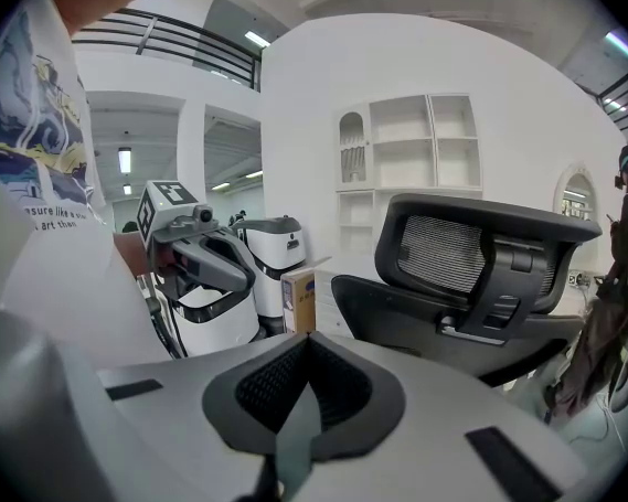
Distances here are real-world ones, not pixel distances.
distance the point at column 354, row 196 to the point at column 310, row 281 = 72.5 cm
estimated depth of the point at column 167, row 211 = 15.9 cm
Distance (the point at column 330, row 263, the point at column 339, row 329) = 44.6 cm
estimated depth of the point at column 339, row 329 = 102.1 cm
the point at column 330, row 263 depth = 113.1 cm
